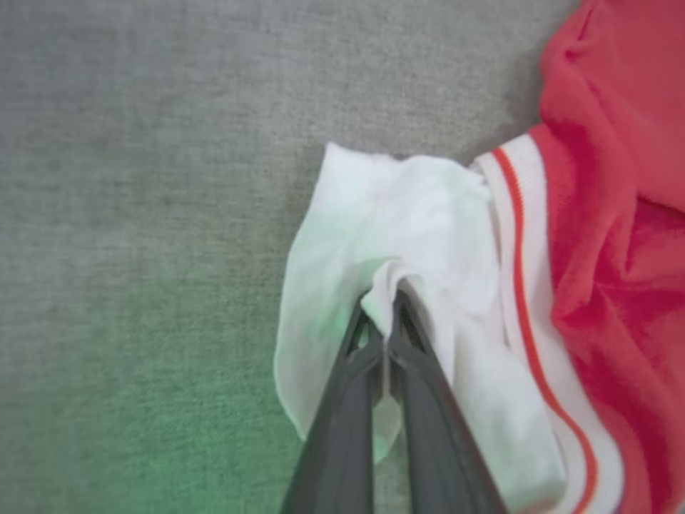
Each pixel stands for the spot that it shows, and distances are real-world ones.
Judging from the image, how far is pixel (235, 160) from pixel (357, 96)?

1.5 inches

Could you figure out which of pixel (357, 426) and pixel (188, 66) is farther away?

pixel (188, 66)

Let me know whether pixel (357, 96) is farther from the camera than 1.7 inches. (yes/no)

yes

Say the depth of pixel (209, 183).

3.6 inches

